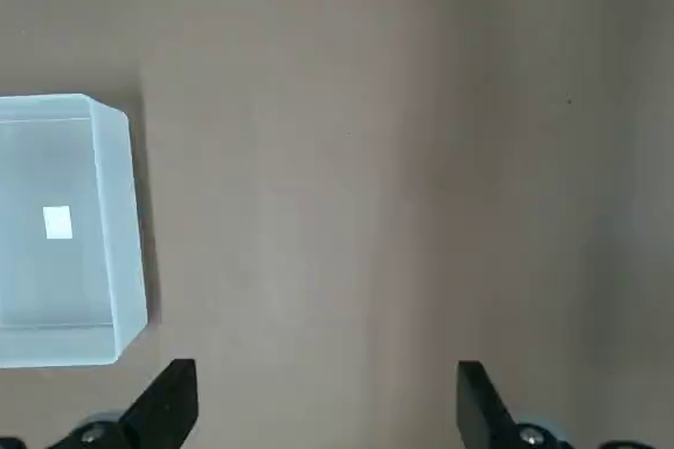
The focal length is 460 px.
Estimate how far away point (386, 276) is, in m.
0.638
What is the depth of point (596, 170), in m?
0.617
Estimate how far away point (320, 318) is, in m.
0.646
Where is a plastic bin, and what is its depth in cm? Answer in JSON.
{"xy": [62, 297], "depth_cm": 64.1}
